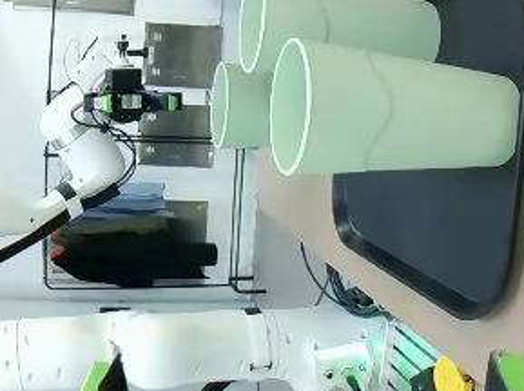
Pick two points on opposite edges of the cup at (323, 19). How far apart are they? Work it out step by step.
Real size ≈ 17.1 cm
Edges: (240, 19), (439, 19)
Size in the image = 439 − 240 = 199 px
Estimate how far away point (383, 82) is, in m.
0.389
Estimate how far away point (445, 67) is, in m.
0.422
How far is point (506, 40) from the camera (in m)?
0.445
